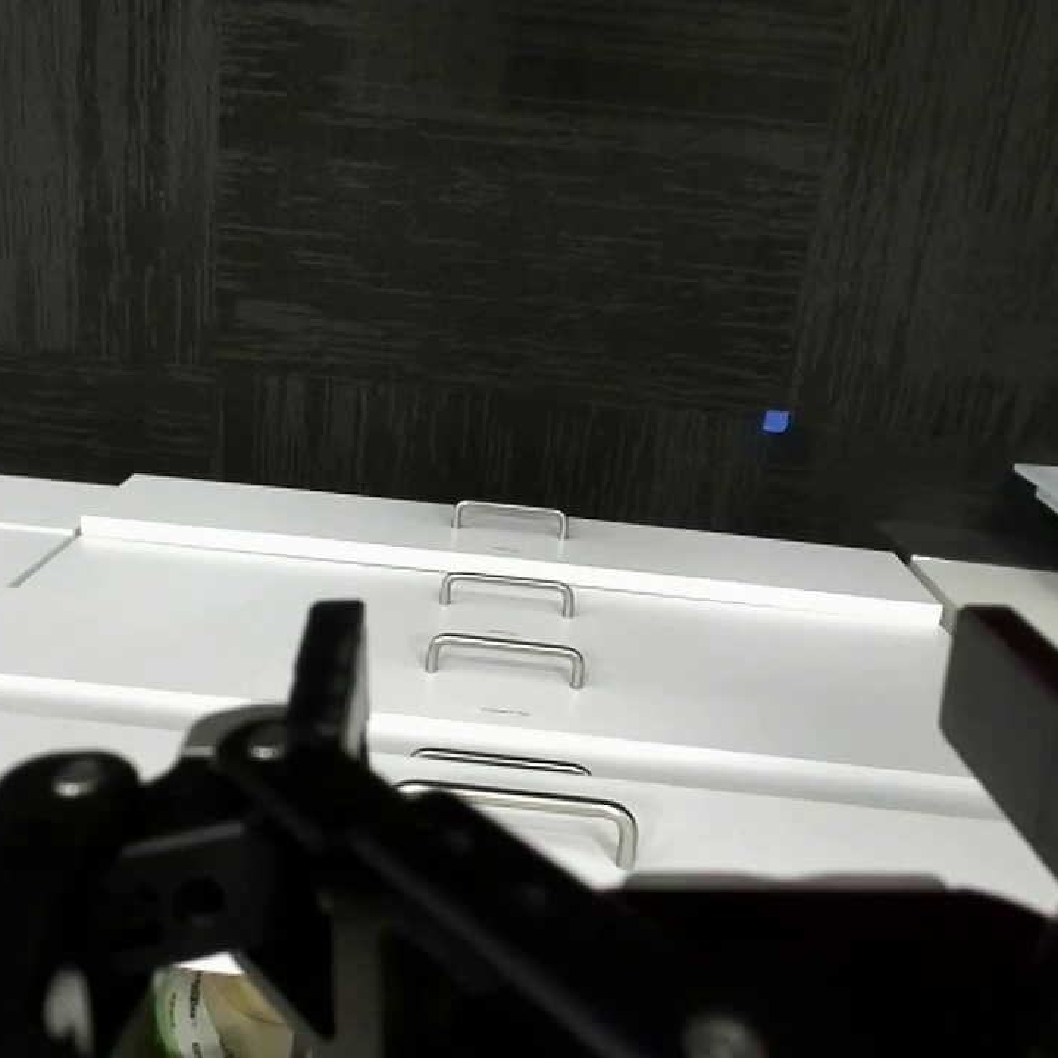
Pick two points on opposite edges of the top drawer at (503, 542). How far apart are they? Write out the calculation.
Physical size ≈ 77.6 cm
Edges: (98, 500), (921, 587)
Size in pixels = √((921 - 98)² + (587 - 500)²) = 828 px
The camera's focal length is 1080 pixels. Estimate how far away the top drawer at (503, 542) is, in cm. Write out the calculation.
Distance from the camera = focal length × physical size / size in pixels = 1080 × 77.6 / 828 = 101.2 cm
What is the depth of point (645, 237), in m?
1.111
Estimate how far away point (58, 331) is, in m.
1.179
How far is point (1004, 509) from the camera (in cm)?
117.9
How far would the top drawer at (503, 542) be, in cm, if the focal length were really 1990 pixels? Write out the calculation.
Distance from the camera = focal length × physical size / size in pixels = 1990 × 77.6 / 828 = 186.5 cm
